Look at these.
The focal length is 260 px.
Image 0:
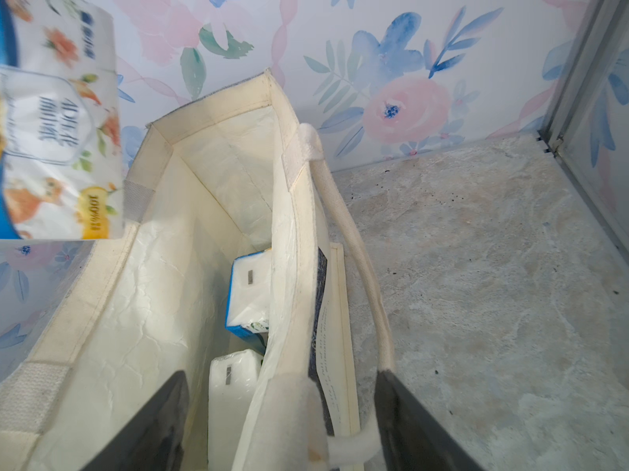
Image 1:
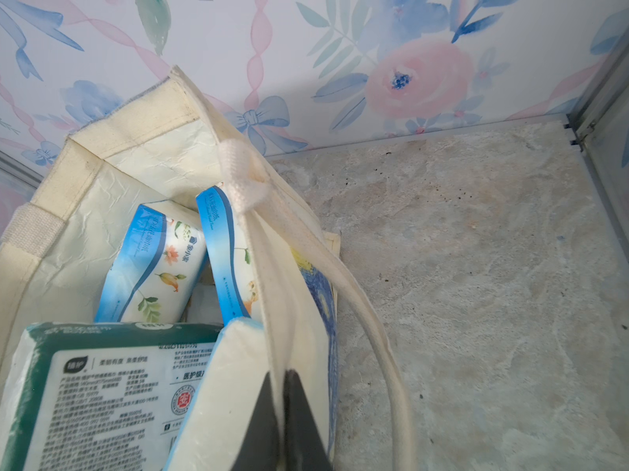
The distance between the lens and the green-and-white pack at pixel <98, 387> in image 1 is 132 mm.
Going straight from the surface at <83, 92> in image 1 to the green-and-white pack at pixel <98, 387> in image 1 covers 537 mm.
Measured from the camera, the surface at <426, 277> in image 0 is 406 mm away.
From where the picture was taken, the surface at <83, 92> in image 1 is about 438 mm away.
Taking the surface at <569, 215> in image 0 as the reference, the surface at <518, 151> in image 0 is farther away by 80 mm.
